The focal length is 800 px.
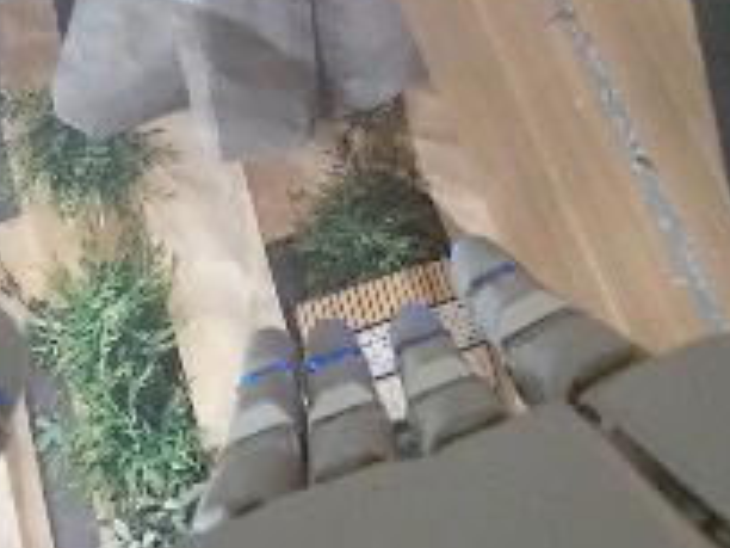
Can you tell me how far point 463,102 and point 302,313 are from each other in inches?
6.40

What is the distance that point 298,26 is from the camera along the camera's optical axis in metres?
0.601

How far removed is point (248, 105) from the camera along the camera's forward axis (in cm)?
56.3

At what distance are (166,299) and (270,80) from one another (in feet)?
0.536

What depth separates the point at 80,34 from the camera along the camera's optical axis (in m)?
0.596

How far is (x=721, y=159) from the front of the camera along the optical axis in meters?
0.238

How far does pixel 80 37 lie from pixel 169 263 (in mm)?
186

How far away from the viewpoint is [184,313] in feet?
1.749

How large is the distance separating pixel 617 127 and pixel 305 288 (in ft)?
0.914

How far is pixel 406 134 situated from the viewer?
0.566 meters

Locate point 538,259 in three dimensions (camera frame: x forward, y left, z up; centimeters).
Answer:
(47.3, -10.0, 0.8)

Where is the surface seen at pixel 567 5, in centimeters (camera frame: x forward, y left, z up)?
(30.0, -7.4, 9.1)

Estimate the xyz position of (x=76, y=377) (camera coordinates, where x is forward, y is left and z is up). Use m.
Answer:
(0.533, 0.195, -0.064)

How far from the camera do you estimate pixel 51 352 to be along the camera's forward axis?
53.6cm

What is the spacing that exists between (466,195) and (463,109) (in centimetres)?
6.4

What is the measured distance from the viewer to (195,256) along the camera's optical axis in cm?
53.8

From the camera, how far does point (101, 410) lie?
53.0 cm

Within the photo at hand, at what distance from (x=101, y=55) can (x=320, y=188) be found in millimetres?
193
